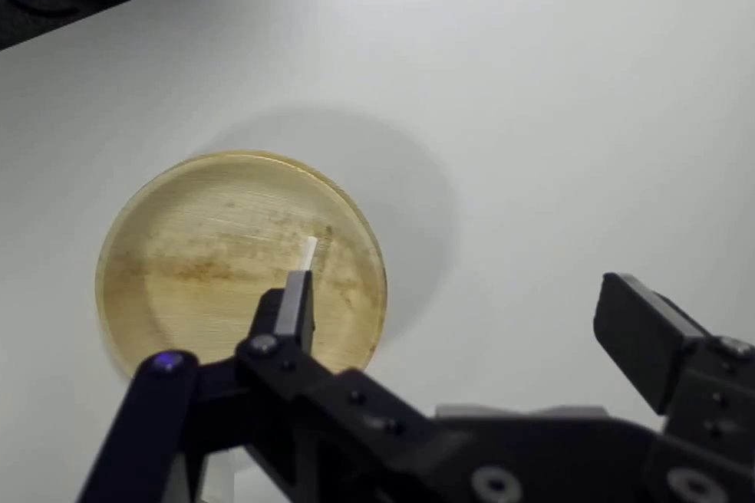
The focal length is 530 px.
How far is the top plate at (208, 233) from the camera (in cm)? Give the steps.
Physical size: about 23.8 cm
Opposite edges: (98, 264), (381, 259)
Size in pixels = sqrt((381 - 98)^2 + (264 - 259)^2) = 283 px
Depth = focal length * physical size / size in pixels = 530 * 23.8 / 283 = 44.6 cm
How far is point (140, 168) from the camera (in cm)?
46.9
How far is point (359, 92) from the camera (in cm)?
47.0
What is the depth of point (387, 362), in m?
0.531
